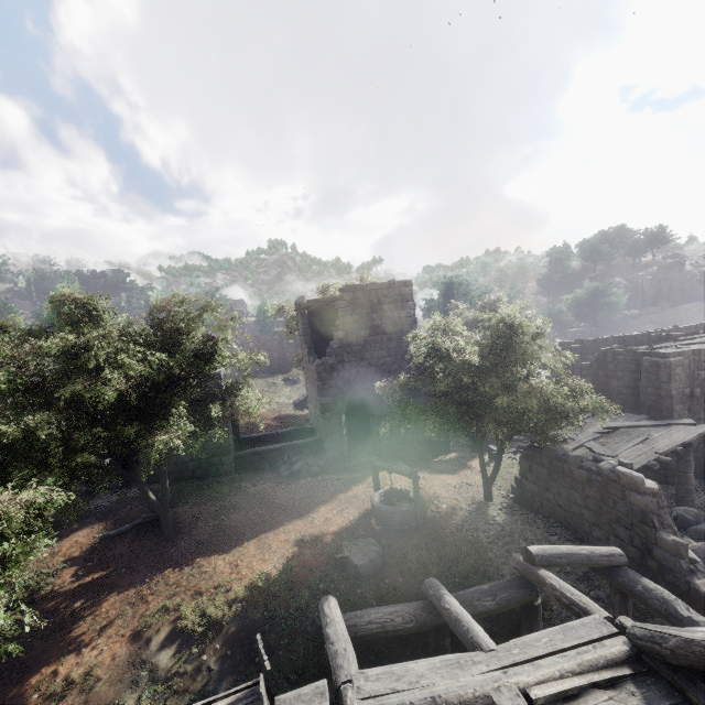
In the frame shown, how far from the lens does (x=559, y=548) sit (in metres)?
7.86

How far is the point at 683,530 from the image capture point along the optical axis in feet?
39.6

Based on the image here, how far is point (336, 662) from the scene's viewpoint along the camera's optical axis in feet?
18.0

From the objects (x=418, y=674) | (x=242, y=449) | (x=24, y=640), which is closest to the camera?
(x=418, y=674)

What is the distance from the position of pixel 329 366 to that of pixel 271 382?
94.6ft

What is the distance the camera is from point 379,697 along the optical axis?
481 cm

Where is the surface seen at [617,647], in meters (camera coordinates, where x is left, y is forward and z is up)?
(-4.01, 5.33, -4.46)

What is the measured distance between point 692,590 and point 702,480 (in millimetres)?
13855

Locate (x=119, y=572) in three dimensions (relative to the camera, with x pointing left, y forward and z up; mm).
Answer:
(7260, 10984, -6848)

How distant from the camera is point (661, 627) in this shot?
16.7 ft

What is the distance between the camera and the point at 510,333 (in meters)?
12.6

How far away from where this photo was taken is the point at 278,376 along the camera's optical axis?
5038cm

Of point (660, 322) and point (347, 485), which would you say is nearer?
point (347, 485)

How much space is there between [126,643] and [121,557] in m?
3.48

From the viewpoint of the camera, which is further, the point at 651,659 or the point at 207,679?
the point at 207,679

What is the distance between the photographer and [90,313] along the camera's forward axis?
10.7 m

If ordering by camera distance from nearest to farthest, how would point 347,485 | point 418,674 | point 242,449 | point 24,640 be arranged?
point 418,674 < point 24,640 < point 347,485 < point 242,449

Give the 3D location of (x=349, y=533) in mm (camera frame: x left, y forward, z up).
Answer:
(97, 12422, -6386)

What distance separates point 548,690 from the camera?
190 inches

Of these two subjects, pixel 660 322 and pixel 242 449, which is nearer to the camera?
pixel 242 449

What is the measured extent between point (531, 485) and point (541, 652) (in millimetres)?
8700

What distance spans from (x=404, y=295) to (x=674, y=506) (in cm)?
1503

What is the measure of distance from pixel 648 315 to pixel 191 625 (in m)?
98.4
